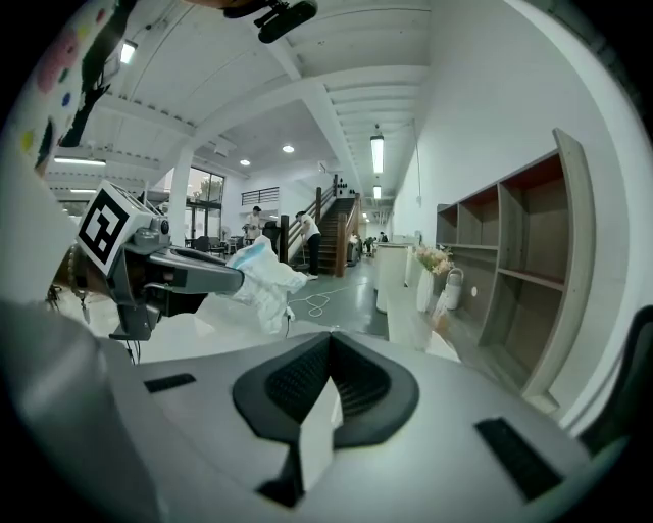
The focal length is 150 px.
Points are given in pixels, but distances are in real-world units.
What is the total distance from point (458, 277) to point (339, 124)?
8.265 feet

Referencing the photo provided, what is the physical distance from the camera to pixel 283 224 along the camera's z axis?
3.30m

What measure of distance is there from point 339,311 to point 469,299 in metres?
1.23

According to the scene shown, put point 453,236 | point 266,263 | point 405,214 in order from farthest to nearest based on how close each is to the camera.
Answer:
point 405,214, point 453,236, point 266,263

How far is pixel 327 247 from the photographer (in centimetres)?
371.7

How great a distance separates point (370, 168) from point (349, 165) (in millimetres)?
614

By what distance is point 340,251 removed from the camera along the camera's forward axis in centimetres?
313.5

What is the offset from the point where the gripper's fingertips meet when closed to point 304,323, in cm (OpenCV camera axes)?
(-22.4, 52.4, 124.1)

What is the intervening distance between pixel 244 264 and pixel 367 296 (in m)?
2.06

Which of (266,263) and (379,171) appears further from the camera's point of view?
(379,171)

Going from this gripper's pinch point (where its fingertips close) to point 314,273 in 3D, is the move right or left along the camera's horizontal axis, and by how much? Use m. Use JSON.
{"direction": "left", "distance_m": 0.313}

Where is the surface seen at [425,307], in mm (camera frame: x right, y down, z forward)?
(472, 235, 672)

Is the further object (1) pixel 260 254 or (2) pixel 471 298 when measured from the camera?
(2) pixel 471 298

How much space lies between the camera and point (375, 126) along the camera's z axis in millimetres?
1868

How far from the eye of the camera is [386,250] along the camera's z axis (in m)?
1.50

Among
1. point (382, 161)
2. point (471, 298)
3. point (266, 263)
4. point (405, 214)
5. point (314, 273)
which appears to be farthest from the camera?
point (314, 273)

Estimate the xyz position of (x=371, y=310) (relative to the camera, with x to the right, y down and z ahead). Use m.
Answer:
(0.471, 0.558, 1.657)

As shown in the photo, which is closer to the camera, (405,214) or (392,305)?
(392,305)

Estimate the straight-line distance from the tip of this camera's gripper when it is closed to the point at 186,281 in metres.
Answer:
0.13

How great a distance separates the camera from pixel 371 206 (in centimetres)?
448.9

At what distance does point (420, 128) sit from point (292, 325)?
2.63 m

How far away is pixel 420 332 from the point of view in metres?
0.50

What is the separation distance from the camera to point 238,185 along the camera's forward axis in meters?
5.20

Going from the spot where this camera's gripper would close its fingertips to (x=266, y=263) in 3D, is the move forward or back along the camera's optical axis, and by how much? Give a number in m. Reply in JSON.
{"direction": "forward", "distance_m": 0.070}

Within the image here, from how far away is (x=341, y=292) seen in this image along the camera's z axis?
2200 mm

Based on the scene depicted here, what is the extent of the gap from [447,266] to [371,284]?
2162 millimetres

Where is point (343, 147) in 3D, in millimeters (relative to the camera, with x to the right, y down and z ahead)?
(236, -1975, 2362)
